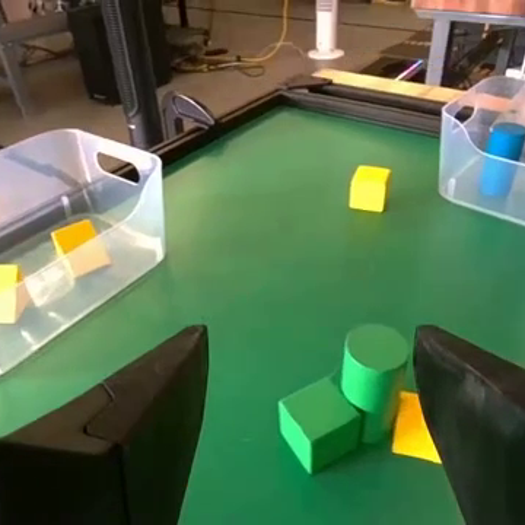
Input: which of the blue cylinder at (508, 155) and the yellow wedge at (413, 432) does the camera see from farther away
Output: the blue cylinder
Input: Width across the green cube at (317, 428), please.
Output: roughly 0.038 m
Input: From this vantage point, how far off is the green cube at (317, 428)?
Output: roughly 0.228 m
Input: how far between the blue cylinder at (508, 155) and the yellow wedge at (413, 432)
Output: roughly 0.277 m
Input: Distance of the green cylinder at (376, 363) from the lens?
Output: roughly 0.218 m
